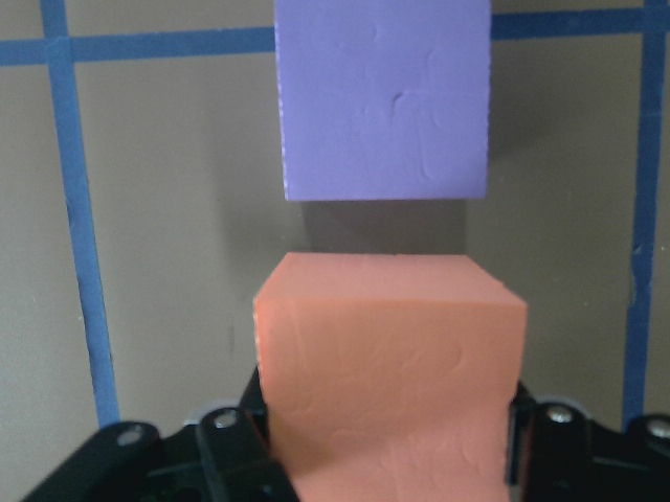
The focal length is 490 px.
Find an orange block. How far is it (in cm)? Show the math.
Pixel: (389, 355)
Opposite edges: (261, 377), (517, 377)
Size in the image = 517 − 261 = 256 px
Real size ≈ 6.0 cm
Distance from the camera = focal length × real size ÷ size in the image = 490 × 6.0 ÷ 256 = 11.5 cm
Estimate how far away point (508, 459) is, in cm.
8.4
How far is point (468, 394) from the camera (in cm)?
11.7
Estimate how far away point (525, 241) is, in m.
0.21
